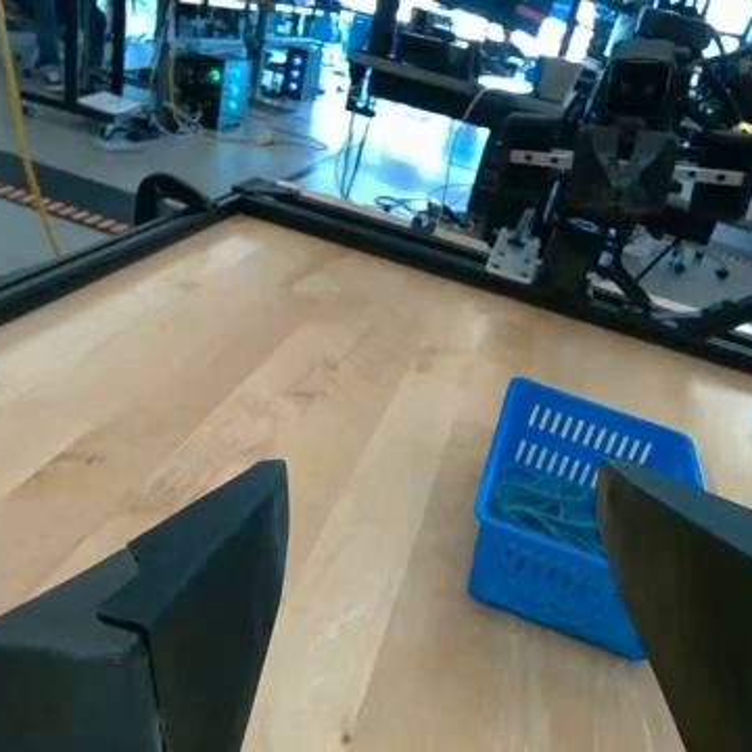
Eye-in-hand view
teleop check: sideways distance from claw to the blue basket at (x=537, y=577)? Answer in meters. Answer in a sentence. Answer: With respect to the gripper tips, the lateral displacement of the blue basket at (x=537, y=577) is 0.060 m right.
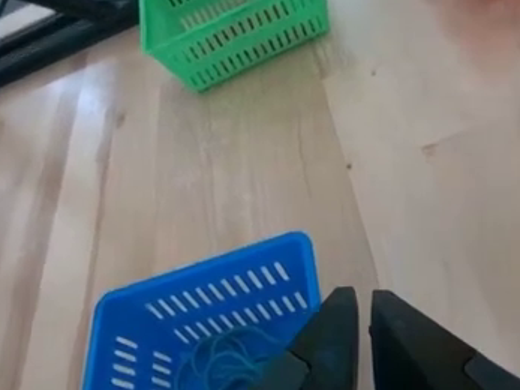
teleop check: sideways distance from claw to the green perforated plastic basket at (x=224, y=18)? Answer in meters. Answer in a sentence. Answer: With respect to the gripper tips, the lateral displacement of the green perforated plastic basket at (x=224, y=18) is 0.082 m left.
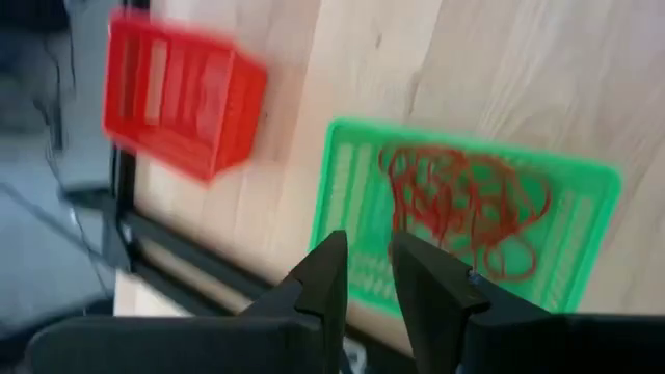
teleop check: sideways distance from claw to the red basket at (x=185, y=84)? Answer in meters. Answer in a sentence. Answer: With respect to the gripper tips, the lateral displacement of the red basket at (x=185, y=84) is 0.159 m left.
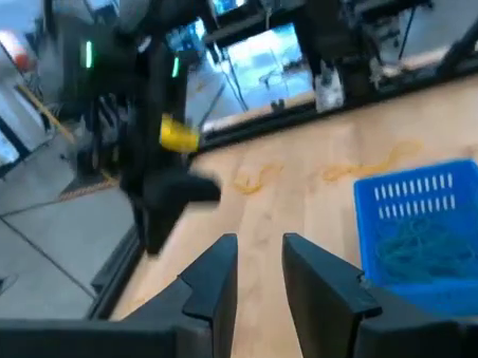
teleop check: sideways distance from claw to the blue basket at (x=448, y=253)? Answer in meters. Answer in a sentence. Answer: With respect to the gripper tips, the lateral displacement of the blue basket at (x=448, y=253) is 0.187 m right.
